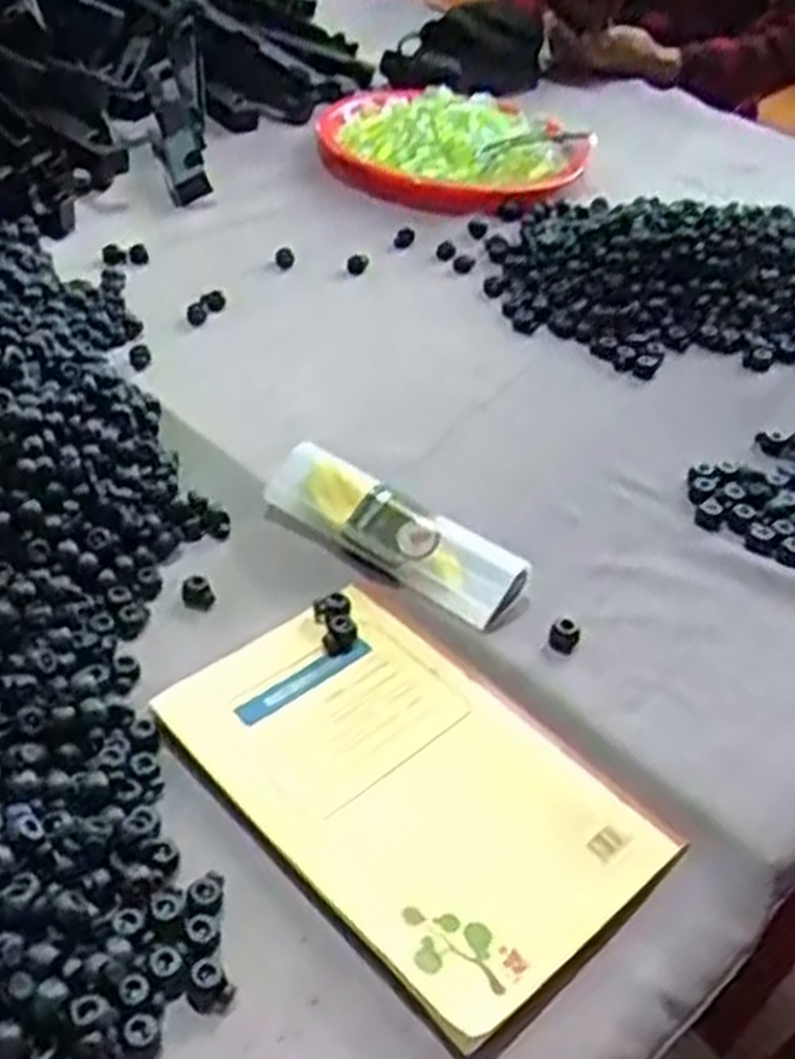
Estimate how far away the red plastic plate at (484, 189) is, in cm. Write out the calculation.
Edge pixels: (315, 125), (578, 178)
True size ≈ 25.4 cm
Size in the image = sqrt((578 - 315)^2 + (178 - 125)^2) = 268 px
Focal length ≈ 1100 px
Distance from the camera = focal length * true size / size in the image = 1100 * 25.4 / 268 = 104.3 cm
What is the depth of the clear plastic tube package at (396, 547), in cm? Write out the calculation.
Edge pixels: (274, 472), (514, 603)
True size ≈ 14.9 cm
Size in the image = sqrt((514 - 274)^2 + (603 - 472)^2) = 273 px
Distance from the camera = focal length * true size / size in the image = 1100 * 14.9 / 273 = 60.0 cm
